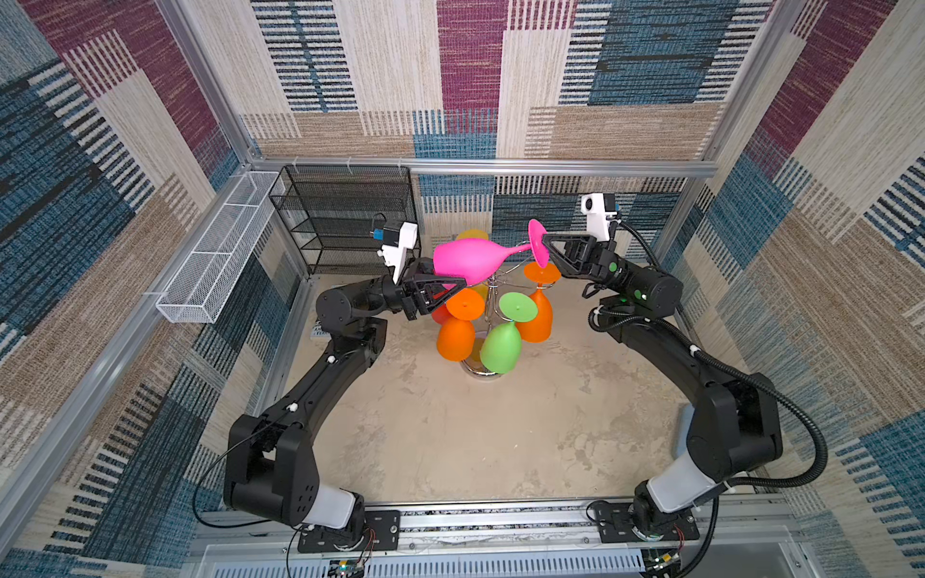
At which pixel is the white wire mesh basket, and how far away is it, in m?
(197, 293), 0.713 m
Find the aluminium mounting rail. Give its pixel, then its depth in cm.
(441, 540), 74.1 cm
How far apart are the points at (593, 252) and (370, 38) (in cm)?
63.5
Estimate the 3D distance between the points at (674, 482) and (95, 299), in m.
0.95
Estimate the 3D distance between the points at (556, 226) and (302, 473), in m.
0.99
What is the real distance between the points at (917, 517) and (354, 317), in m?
0.90
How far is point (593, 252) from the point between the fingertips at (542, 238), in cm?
8.3
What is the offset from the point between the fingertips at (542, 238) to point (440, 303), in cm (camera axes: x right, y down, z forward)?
-16.2, 10.4, -0.8
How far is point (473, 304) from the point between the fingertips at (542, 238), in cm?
19.3
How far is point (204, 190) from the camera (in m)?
0.80
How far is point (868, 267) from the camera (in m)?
0.60
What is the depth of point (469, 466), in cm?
83.0
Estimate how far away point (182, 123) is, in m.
0.74
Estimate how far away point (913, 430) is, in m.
0.55
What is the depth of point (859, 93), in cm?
60.7
